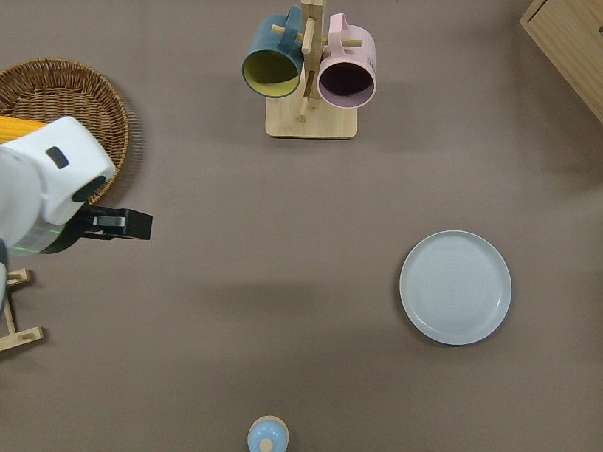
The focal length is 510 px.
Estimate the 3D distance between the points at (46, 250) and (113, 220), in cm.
6.7
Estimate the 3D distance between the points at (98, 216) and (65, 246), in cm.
4.7
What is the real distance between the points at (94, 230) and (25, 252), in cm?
9.2
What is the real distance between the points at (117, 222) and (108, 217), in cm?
1.2
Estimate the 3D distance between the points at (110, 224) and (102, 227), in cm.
1.1
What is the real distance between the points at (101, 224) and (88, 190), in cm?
9.0
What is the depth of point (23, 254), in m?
0.428
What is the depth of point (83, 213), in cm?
48.4
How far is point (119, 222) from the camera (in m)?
0.513
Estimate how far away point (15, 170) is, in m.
0.379
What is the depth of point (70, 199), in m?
0.422
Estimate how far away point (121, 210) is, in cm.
51.5
